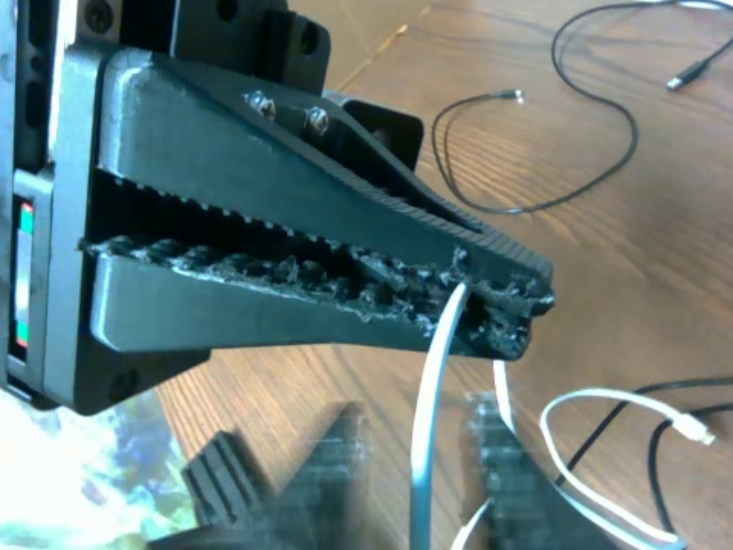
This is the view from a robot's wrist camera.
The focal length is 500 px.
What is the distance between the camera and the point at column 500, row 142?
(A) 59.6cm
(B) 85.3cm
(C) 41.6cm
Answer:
A
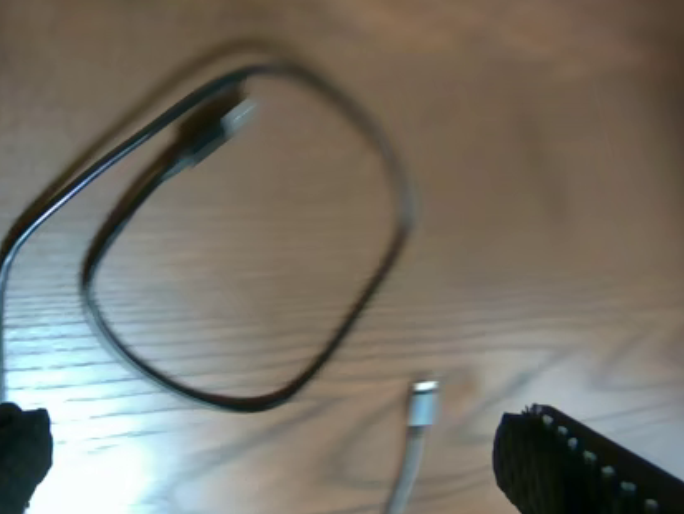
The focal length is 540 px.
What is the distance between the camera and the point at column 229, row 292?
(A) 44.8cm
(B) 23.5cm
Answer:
B
